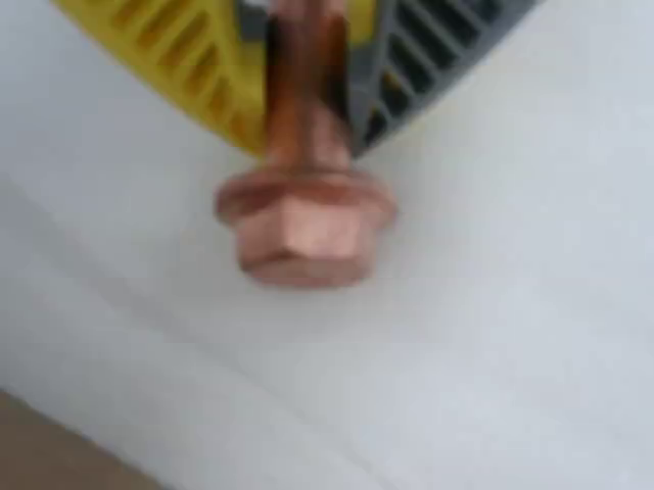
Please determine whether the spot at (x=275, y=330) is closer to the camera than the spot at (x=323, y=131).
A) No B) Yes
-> A
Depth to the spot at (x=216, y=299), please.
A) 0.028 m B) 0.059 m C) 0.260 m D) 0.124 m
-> D
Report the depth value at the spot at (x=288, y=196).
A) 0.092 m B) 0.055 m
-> A
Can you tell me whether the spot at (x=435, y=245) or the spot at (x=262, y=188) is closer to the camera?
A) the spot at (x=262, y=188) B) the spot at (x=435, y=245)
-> A
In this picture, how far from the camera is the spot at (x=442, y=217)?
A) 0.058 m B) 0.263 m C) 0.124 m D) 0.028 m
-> C
